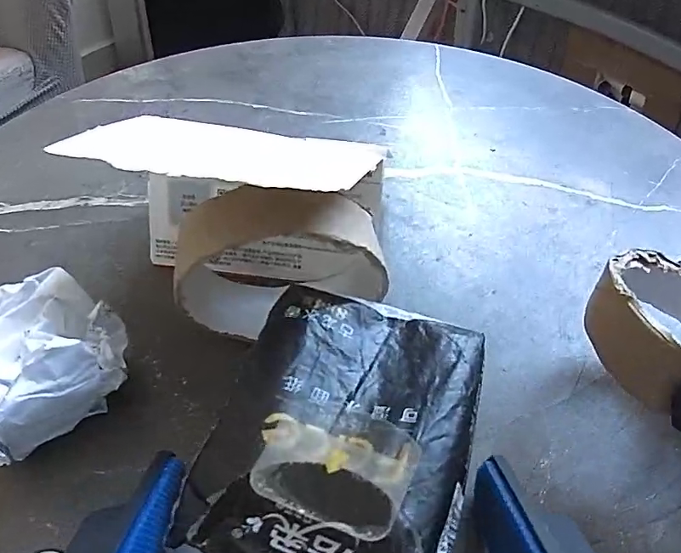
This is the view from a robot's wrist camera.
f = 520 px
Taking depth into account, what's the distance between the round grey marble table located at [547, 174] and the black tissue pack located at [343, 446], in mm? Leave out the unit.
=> 163
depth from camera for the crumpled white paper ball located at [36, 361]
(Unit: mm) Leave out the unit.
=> 95
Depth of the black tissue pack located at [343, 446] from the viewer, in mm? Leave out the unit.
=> 102
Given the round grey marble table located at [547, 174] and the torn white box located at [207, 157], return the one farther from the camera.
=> round grey marble table
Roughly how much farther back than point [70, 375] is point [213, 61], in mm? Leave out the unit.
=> 185
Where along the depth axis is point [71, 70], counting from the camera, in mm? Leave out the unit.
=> 842
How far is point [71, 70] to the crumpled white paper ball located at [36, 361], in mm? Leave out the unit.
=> 962
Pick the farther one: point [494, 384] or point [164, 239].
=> point [164, 239]
